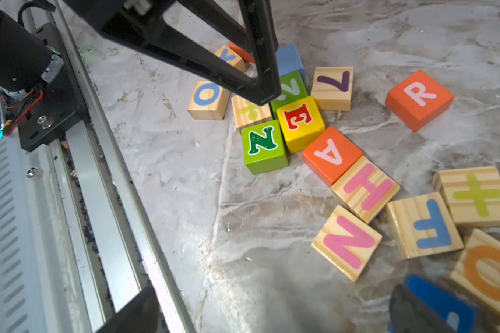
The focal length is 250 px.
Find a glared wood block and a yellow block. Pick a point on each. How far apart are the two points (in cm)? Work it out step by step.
Glared wood block: pixel (364, 189), depth ~ 15.2 cm
Yellow block: pixel (423, 227), depth ~ 13.7 cm
Difference in the image plane ~ 3.2 cm
Depth difference = 15.2 - 13.7 = 1.5 cm
Distance = sqrt(difference in the image plane**2 + depth difference**2) = sqrt(3.2**2 + 1.5**2) = 3.5 cm
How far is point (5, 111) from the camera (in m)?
0.278
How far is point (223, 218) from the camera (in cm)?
18.1
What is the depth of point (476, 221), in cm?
13.2
